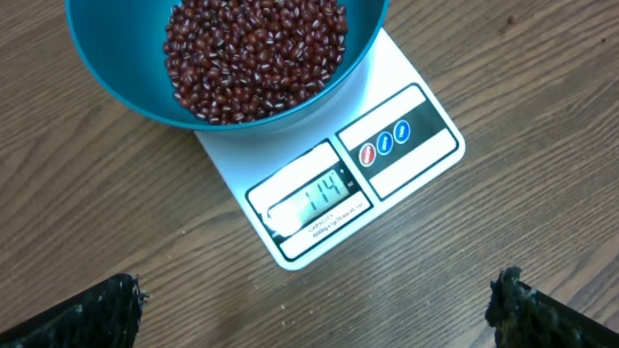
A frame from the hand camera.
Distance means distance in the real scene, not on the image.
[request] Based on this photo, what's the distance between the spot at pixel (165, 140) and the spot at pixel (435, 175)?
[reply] 7.8in.
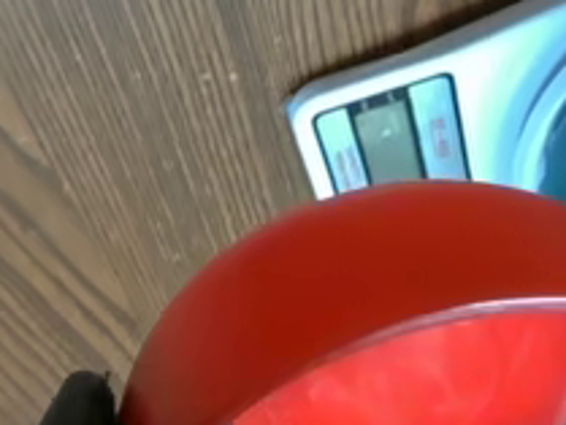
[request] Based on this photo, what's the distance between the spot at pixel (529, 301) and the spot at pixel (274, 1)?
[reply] 10.2in.
